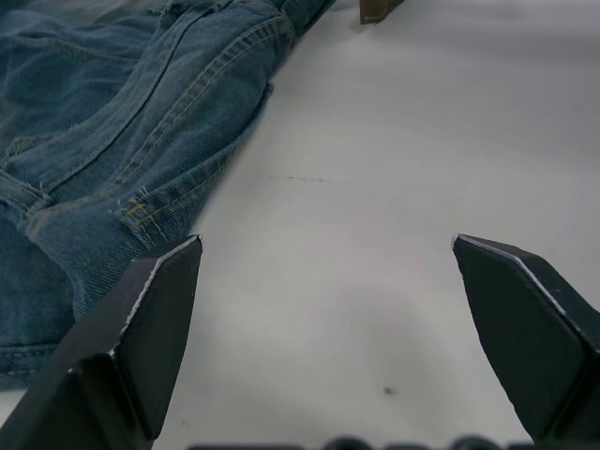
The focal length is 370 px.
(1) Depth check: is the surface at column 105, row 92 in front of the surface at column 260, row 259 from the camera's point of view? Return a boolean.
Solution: false
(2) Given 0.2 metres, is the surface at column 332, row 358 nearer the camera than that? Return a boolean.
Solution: true
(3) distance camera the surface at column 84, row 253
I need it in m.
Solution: 0.160 metres
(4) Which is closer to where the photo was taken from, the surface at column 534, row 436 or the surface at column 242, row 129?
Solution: the surface at column 534, row 436
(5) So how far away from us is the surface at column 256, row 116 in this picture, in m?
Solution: 0.229 metres
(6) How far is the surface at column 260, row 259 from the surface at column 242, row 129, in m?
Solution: 0.092 metres
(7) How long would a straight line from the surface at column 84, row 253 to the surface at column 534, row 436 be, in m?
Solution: 0.167 metres
